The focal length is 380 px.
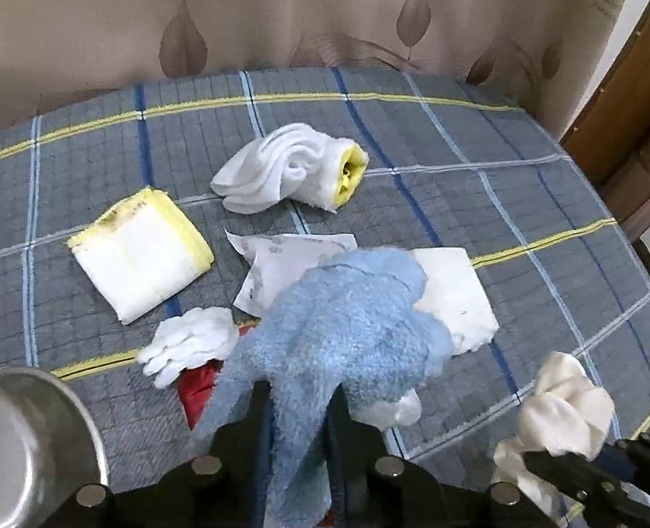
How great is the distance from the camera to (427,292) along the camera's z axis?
23.9 cm

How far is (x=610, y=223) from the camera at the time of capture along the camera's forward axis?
399 mm

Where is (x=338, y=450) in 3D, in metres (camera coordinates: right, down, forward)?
(0.004, 0.044, 0.083)

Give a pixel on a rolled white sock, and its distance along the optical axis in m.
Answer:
[285,167], 0.224 m

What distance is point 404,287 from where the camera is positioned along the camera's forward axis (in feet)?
0.468

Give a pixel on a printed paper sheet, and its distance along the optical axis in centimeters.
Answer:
[278,260], 22.8 centimeters

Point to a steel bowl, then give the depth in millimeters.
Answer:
[7, 451], 118 millimeters

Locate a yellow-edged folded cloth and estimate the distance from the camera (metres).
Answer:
[143,260], 0.214 metres

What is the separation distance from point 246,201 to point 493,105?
1.411 ft

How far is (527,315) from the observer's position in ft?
0.941

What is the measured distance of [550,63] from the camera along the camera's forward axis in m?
0.443

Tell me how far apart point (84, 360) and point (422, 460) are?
218 millimetres

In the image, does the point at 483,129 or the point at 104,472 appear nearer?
the point at 104,472

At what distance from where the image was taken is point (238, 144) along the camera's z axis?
12.46 inches

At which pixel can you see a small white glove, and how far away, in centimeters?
(192, 340), 16.5 centimeters

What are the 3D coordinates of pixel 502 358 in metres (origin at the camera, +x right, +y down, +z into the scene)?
(0.135, 0.069, 0.258)

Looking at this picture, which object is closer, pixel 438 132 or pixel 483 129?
pixel 438 132

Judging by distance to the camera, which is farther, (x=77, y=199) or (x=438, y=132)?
(x=438, y=132)

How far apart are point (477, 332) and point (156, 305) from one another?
20.9 cm

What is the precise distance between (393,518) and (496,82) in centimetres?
63.8

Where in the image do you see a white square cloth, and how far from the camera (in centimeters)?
[458,297], 24.4 centimeters

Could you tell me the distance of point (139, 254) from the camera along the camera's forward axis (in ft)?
0.701

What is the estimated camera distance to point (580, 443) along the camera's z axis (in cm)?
12.8
